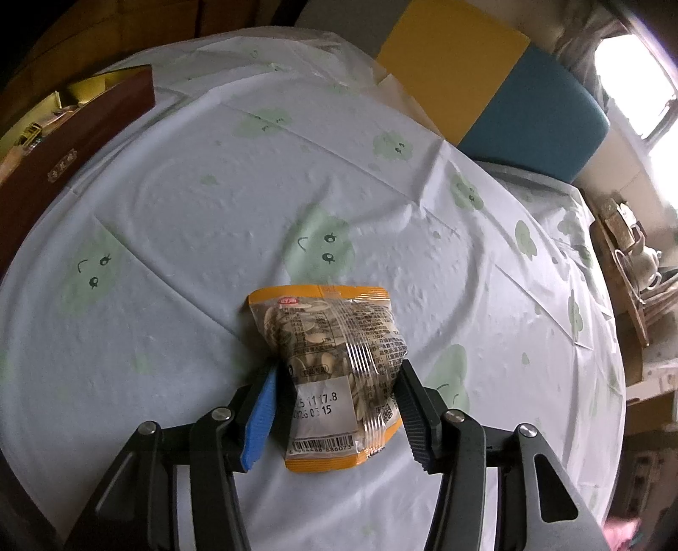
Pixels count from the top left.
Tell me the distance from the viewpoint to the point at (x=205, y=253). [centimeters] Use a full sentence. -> Relative to the camera, the point at (x=205, y=253) sits at a depth of 13.3 cm.
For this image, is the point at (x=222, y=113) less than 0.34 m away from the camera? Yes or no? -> Yes.
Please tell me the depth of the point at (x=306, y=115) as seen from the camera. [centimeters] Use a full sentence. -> The point at (x=306, y=115) appears at a camera distance of 21.5 cm.
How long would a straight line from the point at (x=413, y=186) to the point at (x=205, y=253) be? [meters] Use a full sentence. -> In the real scene, the point at (x=413, y=186) and the point at (x=205, y=253) are separated by 0.181 m, point to point.
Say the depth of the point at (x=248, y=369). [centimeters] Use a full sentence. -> Along the camera's viewing axis, the point at (x=248, y=369) is 11.7 cm out.
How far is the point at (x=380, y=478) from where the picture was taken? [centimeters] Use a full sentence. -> Measured from the camera, the point at (x=380, y=478) is 11.1 cm away.
